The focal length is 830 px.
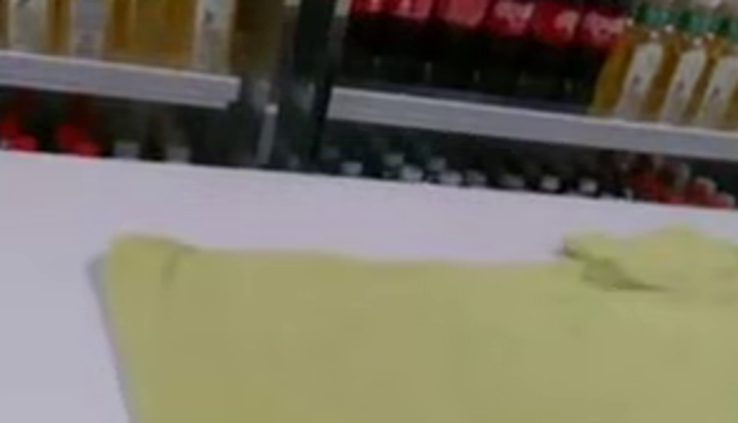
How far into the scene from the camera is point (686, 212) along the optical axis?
689 mm

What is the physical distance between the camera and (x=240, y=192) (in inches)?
19.73

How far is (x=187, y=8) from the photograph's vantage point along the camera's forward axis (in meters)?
0.997

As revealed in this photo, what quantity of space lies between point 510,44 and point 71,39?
0.578 metres

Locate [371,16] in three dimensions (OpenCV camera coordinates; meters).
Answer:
(-0.002, -0.245, 1.088)

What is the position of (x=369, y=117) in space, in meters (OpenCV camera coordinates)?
(-0.005, -0.122, 1.114)

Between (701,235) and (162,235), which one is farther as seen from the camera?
(701,235)

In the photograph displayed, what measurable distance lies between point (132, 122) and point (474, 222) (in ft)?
2.592

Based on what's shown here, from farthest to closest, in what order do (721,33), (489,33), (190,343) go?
1. (721,33)
2. (489,33)
3. (190,343)

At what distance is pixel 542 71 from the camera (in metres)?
1.217

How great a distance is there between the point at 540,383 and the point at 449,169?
102.1 centimetres

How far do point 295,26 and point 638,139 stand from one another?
58.6cm

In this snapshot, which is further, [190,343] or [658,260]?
[658,260]

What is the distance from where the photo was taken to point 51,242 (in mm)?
385

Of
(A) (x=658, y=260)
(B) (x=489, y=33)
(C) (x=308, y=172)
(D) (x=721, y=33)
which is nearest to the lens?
(A) (x=658, y=260)

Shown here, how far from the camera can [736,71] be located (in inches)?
52.08

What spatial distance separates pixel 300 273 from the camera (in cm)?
41.9

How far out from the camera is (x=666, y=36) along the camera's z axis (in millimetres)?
1266

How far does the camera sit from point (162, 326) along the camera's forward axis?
34.4 cm

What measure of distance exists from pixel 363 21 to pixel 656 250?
612 mm

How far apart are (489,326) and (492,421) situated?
83 mm

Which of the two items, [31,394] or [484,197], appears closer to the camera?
[31,394]

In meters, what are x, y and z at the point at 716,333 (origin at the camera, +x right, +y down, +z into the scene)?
(0.185, 0.067, 0.478)
